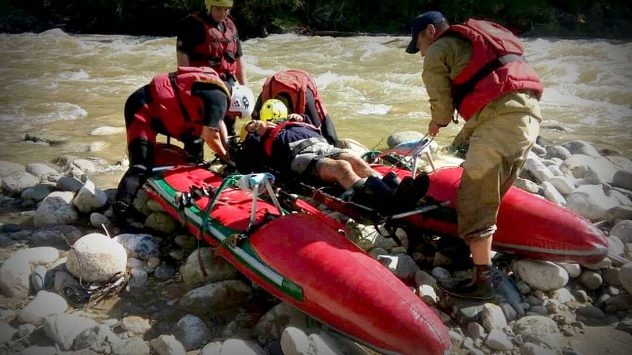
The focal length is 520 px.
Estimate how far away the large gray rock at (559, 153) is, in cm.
548.8
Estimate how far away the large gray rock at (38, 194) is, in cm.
462.9
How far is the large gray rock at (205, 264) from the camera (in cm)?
336.3
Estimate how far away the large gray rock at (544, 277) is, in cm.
315.0
